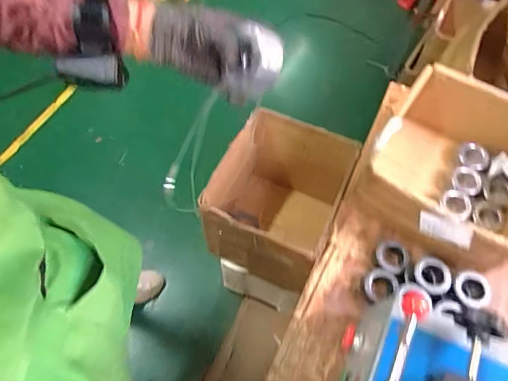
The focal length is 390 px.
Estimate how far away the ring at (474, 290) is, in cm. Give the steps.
Endpoints: (472, 271), (472, 307)
True size ≈ 7.0 cm
Size in the image = 307 − 271 = 36 px
Depth = focal length × true size / size in the image = 390 × 7.0 / 36 = 75.8 cm
